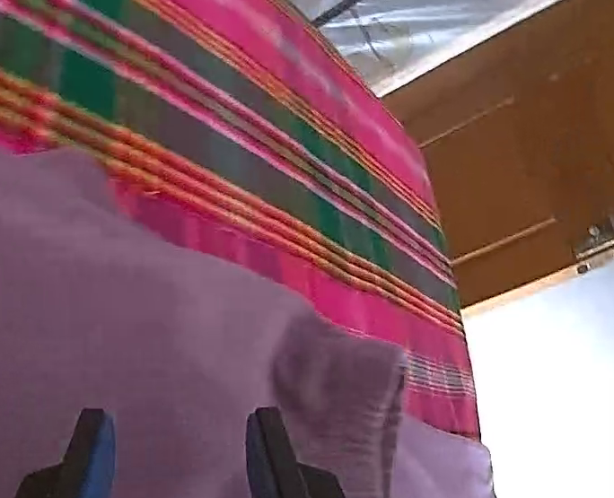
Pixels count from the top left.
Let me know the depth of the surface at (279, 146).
around 15.2 in

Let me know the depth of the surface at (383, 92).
around 82.3 in

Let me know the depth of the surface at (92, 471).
around 3.6 in

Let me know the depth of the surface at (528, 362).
around 56.3 in

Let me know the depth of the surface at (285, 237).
around 13.5 in

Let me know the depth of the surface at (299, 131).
around 16.9 in

